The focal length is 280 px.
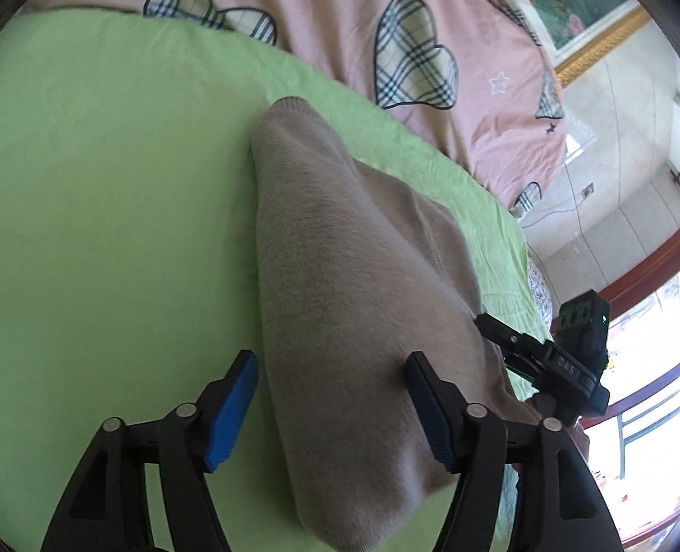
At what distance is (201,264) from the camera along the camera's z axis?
144mm

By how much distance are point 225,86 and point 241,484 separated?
31.8cm

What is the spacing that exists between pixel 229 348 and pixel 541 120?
0.787 meters

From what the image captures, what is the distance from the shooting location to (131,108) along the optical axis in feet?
0.455

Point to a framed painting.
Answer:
(576, 20)

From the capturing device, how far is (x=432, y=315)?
0.501 feet

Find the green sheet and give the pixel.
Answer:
(89, 205)

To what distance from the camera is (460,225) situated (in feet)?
1.415

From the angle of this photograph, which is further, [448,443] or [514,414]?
[514,414]

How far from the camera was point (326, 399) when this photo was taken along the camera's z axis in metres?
0.108

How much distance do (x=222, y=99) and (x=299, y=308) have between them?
0.705 feet

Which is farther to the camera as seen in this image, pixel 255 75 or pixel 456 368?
pixel 255 75

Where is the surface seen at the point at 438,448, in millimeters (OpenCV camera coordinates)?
(32, 54, 71)

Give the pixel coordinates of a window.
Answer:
(653,340)

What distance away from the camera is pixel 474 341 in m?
0.197

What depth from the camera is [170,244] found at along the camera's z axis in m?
0.133

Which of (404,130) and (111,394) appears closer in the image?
(111,394)

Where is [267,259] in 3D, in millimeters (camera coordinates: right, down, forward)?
(-39, -9, 145)

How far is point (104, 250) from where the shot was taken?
0.103m

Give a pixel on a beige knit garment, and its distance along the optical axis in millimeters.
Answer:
[337,260], 137 millimeters

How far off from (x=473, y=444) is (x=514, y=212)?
806mm
